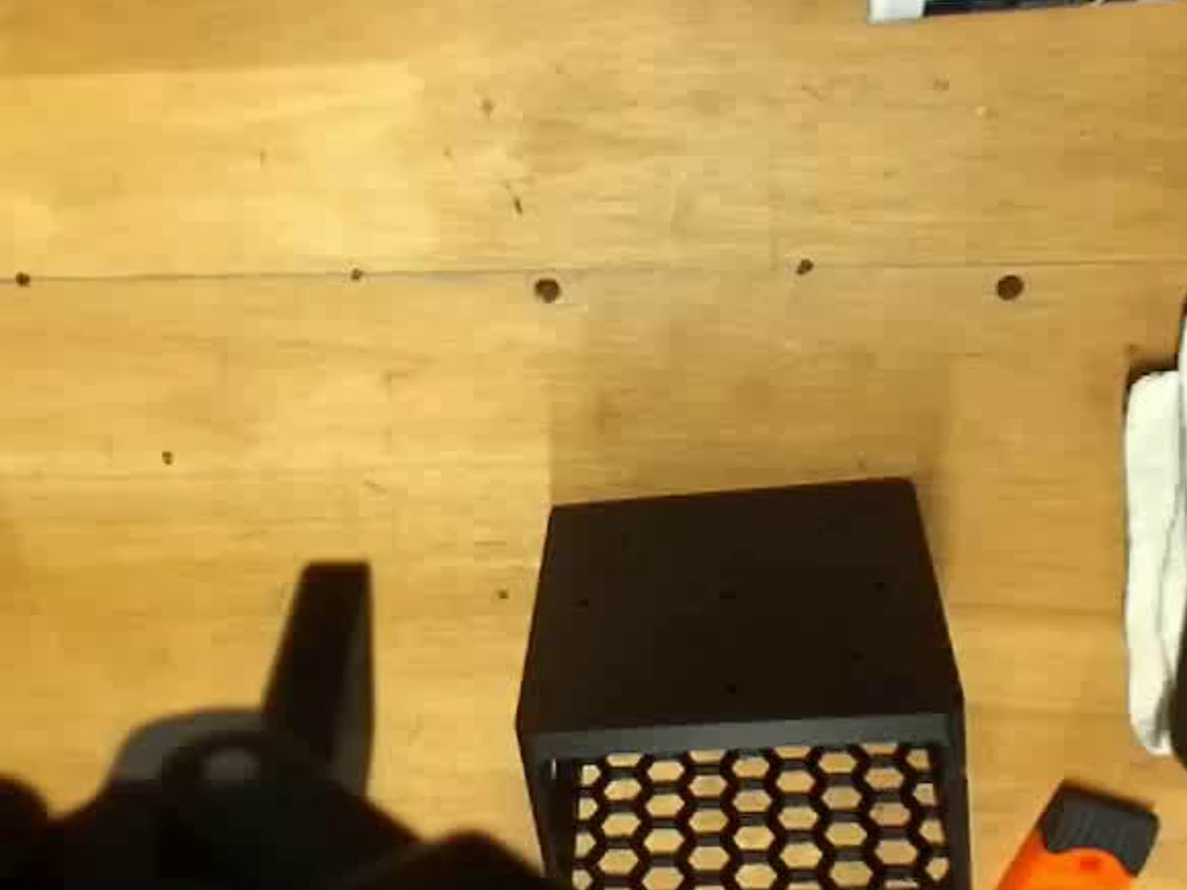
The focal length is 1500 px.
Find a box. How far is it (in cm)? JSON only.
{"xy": [743, 616], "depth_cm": 49.7}
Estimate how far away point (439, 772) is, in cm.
65.6
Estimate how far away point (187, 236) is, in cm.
54.9
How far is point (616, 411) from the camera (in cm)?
55.9
